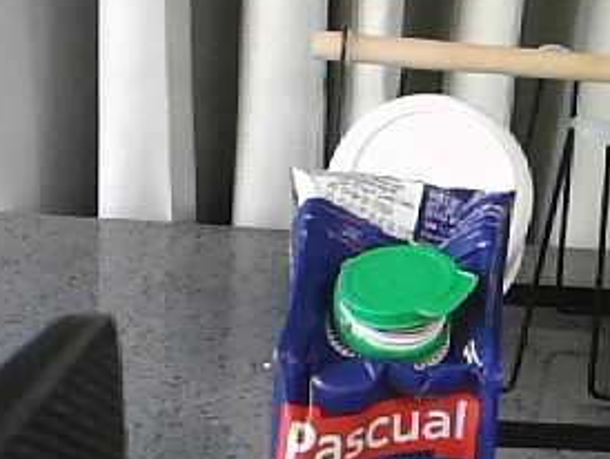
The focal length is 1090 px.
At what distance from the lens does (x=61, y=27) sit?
2.237 ft

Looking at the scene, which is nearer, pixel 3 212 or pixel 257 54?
pixel 257 54

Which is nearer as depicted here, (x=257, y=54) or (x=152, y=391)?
(x=152, y=391)

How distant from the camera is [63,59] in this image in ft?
2.265

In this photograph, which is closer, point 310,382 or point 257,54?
point 310,382

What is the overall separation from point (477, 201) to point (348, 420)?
7.5 centimetres

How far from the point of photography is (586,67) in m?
0.498

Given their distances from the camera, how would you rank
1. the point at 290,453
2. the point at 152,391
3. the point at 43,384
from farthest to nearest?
the point at 152,391 → the point at 290,453 → the point at 43,384

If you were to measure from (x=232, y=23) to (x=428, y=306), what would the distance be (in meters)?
0.447

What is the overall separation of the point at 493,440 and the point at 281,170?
42.3 centimetres

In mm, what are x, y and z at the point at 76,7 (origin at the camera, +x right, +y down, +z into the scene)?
(-139, -136, 682)

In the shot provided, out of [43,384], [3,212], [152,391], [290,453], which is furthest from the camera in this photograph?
[3,212]

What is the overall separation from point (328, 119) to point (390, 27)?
7.2 centimetres

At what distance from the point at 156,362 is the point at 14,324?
82 mm

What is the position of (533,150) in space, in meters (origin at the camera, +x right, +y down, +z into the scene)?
(0.137, -0.046, 0.647)

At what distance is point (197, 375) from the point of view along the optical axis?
22.34 inches

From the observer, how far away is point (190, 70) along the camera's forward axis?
2.192ft

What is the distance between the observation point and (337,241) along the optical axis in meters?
0.289

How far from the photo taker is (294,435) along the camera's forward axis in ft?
0.862

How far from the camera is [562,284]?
0.633 metres

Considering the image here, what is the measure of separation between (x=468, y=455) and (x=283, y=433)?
47 millimetres

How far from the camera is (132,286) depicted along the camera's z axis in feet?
2.101

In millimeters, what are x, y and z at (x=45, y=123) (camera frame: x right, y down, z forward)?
(-159, -67, 704)
